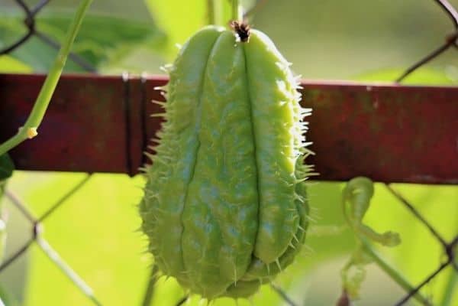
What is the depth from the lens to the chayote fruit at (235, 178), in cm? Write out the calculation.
Opposite edges: (237, 23), (230, 296)
True span across the line of sight ~ 12.7 cm
Apparent span = sqrt((237 - 230)**2 + (296 - 23)**2) = 273 px
Focal length ~ 2630 px
Distance = focal length * true span / apparent span = 2630 * 12.7 / 273 = 122.3 cm
